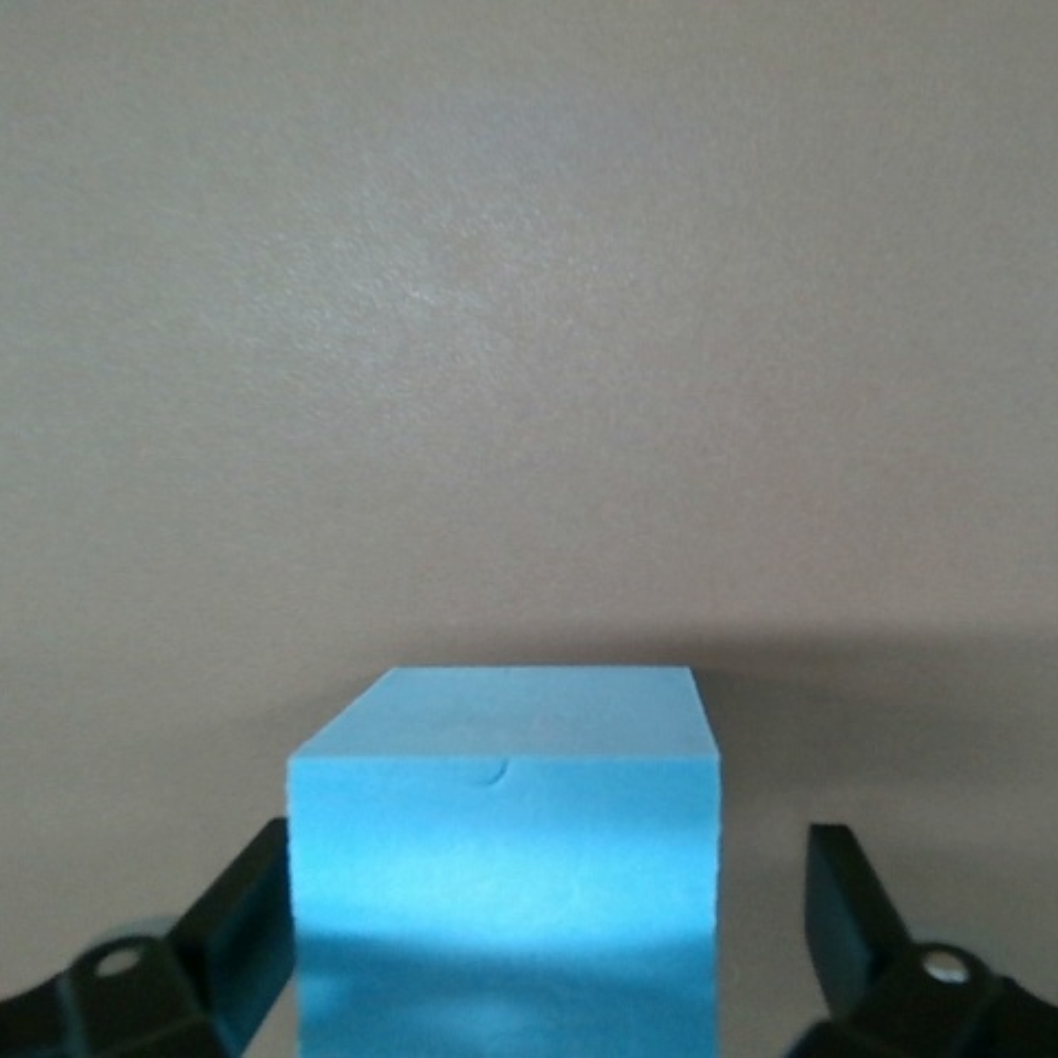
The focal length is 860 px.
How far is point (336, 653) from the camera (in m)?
0.17
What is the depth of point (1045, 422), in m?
0.17
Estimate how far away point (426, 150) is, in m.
0.17
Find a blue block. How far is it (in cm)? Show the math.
Position in the image: (503, 827)
Edge pixels: (292, 862), (717, 862)
Span in the image = 717 - 292 = 425 px
Physical span ≈ 5.7 cm
Distance from the camera = focal length · physical span / span in the image = 860 · 5.7 / 425 = 11.5 cm
